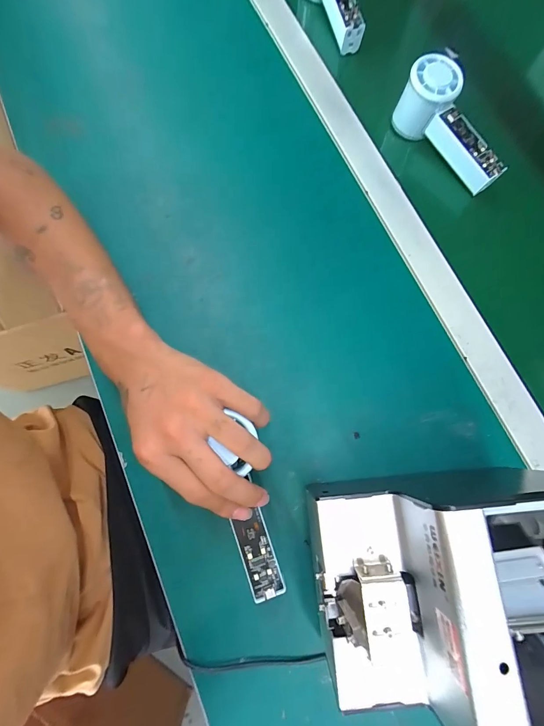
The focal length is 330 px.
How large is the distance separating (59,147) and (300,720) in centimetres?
142.1

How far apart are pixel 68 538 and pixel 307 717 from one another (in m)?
0.265

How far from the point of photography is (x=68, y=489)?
0.383 metres

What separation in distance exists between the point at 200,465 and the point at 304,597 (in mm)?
164

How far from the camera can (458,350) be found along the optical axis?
341mm

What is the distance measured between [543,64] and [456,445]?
0.751 metres

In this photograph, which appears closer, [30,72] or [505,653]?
[505,653]

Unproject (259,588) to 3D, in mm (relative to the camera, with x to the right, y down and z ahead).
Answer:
(-10, 176, 261)

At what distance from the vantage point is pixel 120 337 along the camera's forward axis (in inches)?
10.77

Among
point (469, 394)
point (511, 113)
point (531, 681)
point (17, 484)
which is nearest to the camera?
point (531, 681)

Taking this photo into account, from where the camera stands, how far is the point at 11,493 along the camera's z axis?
0.286 metres

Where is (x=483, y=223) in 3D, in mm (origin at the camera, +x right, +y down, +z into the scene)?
(260, -171, 410)

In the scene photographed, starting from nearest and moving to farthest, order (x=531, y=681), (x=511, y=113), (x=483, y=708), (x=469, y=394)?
(x=483, y=708)
(x=531, y=681)
(x=469, y=394)
(x=511, y=113)

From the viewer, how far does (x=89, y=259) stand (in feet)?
0.971

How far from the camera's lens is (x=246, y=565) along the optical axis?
26.4 centimetres

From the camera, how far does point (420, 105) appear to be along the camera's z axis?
0.363 m

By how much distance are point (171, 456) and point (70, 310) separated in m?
0.156

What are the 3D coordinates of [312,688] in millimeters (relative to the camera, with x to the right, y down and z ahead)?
(33, 267, 273)

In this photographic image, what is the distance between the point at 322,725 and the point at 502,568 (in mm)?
198

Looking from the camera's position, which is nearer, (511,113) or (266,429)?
(266,429)

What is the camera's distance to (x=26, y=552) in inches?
11.28

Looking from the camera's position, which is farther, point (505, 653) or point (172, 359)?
point (172, 359)

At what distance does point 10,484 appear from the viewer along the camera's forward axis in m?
0.288
